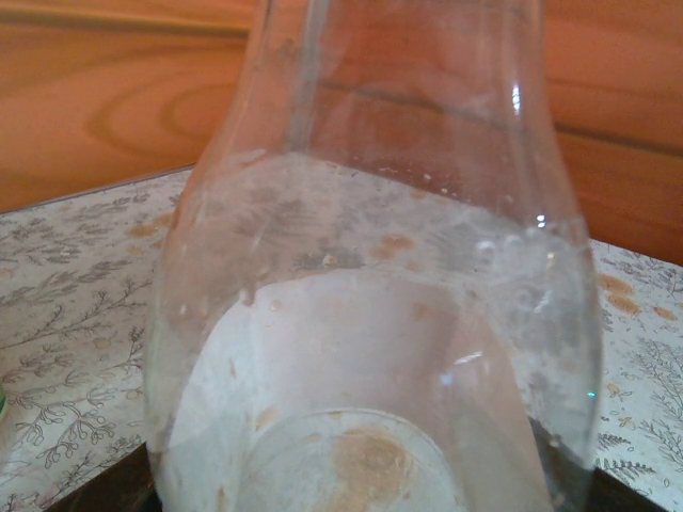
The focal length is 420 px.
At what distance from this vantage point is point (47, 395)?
24.3cm

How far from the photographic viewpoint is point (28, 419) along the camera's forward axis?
0.228 metres

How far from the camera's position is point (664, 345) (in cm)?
36.5

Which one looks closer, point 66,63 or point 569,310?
point 569,310

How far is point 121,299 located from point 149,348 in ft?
0.228

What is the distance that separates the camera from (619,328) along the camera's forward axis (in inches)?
14.94

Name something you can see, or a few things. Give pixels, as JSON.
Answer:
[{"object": "short clear plastic bottle", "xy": [374, 320]}]

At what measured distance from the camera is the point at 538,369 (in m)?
0.315

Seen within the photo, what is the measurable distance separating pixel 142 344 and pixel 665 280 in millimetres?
545

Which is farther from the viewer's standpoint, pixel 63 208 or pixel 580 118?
pixel 580 118

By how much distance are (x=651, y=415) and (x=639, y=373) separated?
0.150 ft

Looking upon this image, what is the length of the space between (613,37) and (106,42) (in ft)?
2.045

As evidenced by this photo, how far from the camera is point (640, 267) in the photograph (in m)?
0.498

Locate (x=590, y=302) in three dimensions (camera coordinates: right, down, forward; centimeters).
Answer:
(24.6, 4.7, 40.9)

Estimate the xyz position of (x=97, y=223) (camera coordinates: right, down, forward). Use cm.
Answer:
(-25.5, -3.3, 43.1)

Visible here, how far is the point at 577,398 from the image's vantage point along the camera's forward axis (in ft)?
0.963

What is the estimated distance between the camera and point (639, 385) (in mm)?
315
